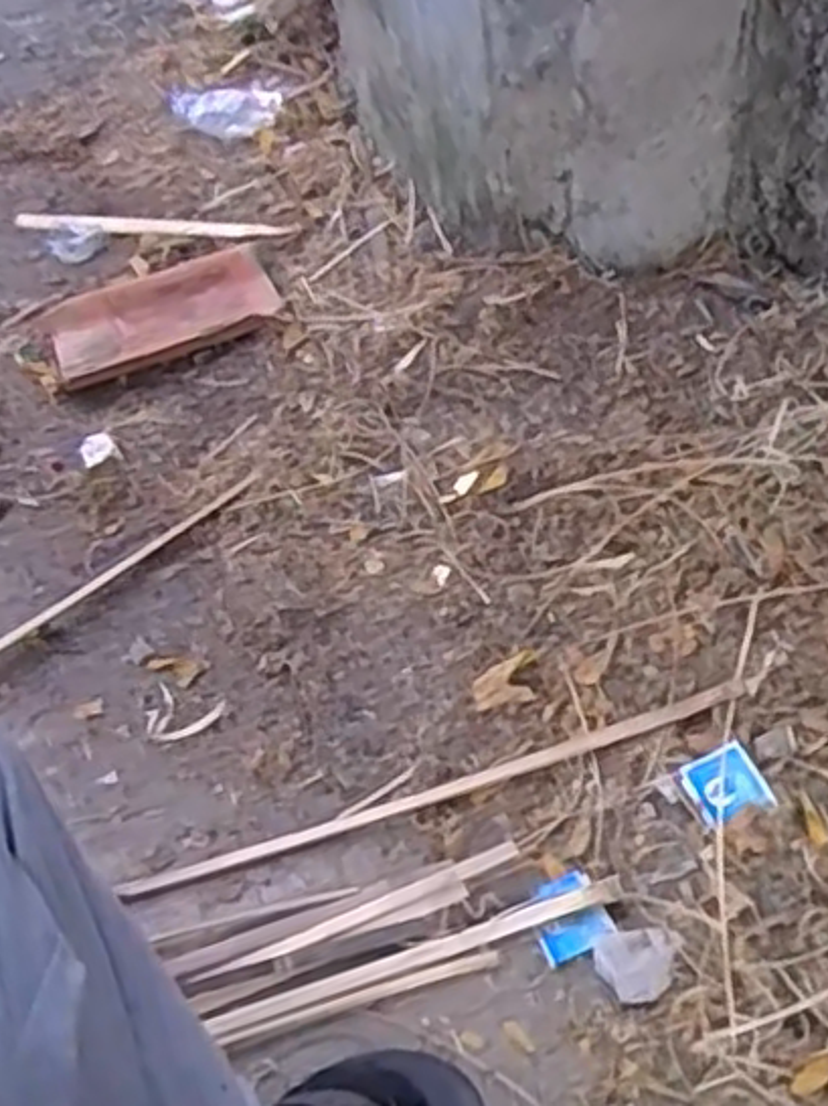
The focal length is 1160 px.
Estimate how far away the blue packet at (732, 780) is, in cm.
95.9
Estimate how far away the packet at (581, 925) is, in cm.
92.4
